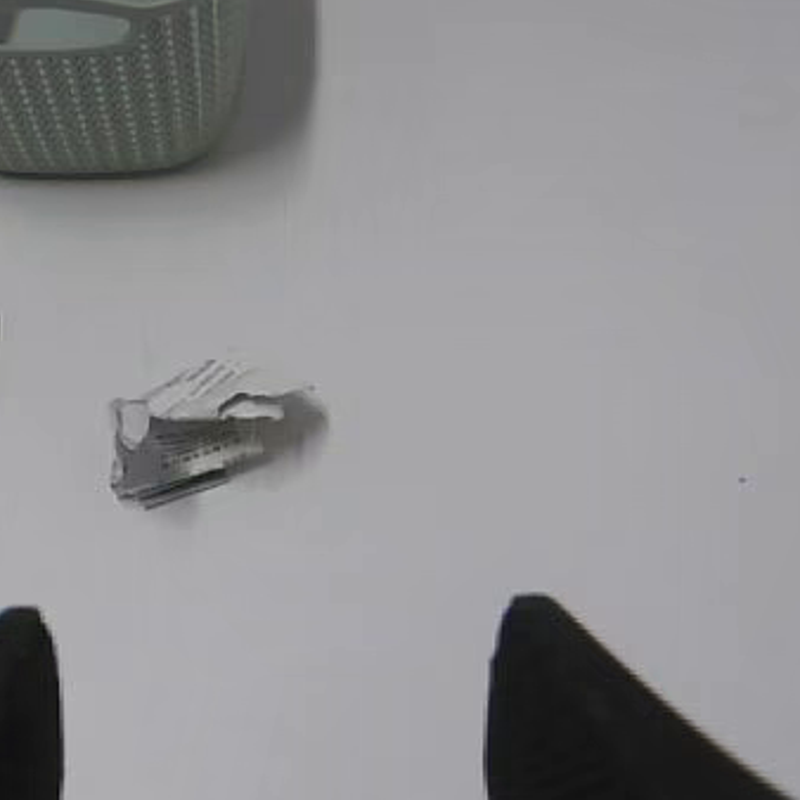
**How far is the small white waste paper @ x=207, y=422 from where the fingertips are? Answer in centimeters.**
about 29.0 cm

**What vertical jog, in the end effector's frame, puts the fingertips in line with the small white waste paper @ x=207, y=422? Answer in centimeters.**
8.7 cm down

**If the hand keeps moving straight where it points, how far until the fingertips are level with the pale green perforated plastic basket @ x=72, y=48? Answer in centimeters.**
about 37.9 cm

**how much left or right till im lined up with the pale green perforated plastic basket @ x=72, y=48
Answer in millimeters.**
72 mm to the left

